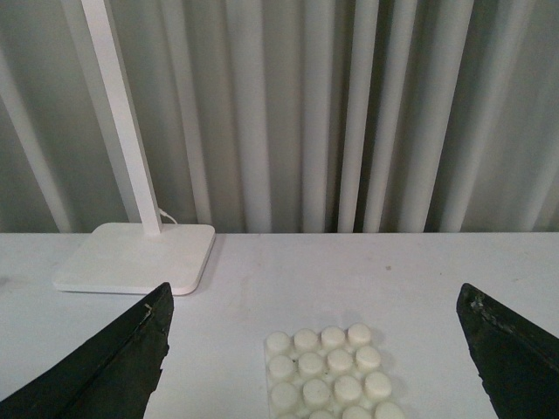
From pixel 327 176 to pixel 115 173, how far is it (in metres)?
0.361

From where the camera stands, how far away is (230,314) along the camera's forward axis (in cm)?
44.2

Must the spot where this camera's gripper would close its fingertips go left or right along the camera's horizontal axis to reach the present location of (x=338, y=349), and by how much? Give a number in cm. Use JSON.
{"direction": "right", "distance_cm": 5.8}

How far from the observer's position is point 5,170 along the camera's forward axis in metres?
0.609

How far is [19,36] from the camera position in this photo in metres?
0.508

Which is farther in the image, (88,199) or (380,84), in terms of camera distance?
(88,199)

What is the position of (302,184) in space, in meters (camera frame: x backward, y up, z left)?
(-0.604, 0.050, -0.040)

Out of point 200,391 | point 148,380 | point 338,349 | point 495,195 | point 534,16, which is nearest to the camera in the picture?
point 148,380

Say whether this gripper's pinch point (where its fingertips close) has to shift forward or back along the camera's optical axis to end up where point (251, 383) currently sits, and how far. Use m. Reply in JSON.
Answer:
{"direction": "forward", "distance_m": 0.259}

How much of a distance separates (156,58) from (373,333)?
48.9 cm

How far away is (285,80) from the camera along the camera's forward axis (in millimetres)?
522

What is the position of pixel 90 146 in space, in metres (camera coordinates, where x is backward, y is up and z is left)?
(-0.587, 0.115, 0.322)

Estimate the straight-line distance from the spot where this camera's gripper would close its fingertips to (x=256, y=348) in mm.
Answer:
327

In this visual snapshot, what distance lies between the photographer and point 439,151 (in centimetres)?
53.2

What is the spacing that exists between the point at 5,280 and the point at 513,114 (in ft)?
2.610

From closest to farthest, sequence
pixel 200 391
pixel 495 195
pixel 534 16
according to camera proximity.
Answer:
pixel 200 391 < pixel 534 16 < pixel 495 195

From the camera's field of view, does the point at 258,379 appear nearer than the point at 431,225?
Yes

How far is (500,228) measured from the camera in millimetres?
631

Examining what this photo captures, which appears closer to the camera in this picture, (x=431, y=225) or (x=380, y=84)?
(x=380, y=84)

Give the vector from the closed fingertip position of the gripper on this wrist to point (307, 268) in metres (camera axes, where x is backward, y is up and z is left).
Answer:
(-0.422, -0.060, -0.033)

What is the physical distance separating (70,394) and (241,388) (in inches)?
12.98

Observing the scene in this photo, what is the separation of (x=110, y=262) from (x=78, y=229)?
0.200m

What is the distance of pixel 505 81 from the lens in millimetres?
479

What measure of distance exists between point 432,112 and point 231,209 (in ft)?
1.211

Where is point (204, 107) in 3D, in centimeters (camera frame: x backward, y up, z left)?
(-54.9, 16.8, 11.9)

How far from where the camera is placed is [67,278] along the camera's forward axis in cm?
48.1

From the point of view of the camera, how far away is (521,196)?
0.589 m
